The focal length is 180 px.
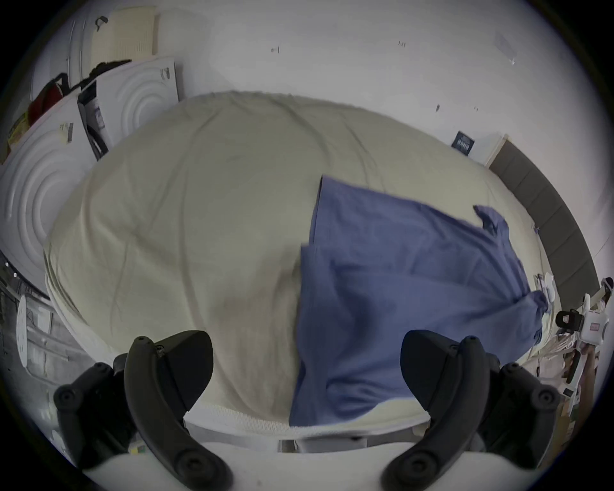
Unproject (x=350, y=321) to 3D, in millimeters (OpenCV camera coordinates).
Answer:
(46, 81, 180)

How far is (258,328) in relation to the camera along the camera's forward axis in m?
0.164

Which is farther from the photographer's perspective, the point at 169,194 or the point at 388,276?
the point at 169,194

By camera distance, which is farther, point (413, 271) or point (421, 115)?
point (421, 115)

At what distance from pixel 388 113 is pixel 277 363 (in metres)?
1.218

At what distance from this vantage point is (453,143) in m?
0.844

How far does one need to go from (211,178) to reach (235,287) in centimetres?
20.2

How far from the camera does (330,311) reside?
0.595ft

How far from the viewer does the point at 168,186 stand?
25.3 centimetres

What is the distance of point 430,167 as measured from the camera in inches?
17.17

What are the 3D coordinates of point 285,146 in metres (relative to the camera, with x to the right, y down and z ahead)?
(-0.047, -0.211, 0.349)

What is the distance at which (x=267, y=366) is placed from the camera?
0.477ft

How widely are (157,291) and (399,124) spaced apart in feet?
3.556

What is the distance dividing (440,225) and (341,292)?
248 mm

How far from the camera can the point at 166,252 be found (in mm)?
190

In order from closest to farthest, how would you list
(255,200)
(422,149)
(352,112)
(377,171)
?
(255,200)
(377,171)
(422,149)
(352,112)

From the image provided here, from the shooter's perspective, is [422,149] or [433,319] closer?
[433,319]

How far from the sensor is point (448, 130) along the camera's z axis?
0.785m

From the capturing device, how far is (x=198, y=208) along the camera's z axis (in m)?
0.234

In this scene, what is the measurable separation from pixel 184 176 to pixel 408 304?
41.1 cm

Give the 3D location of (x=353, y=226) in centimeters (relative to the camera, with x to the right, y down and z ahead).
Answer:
(6.6, -2.8, 25.0)

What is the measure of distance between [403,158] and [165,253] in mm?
565

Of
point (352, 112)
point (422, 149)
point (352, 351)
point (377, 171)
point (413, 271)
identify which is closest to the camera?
point (352, 351)
